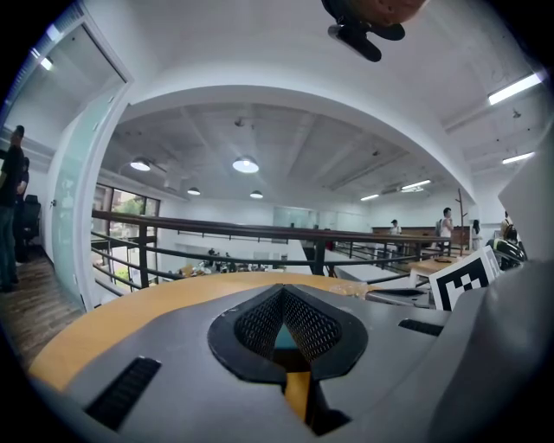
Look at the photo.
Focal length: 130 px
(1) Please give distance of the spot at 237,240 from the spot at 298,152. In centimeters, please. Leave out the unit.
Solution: 448.9
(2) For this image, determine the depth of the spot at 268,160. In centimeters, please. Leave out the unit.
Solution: 450.2
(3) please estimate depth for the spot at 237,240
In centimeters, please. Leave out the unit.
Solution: 587.2
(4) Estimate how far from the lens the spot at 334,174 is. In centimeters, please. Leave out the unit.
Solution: 512.5
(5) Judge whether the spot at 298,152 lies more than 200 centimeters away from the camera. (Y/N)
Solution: Y
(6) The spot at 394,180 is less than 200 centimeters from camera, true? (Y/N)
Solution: N
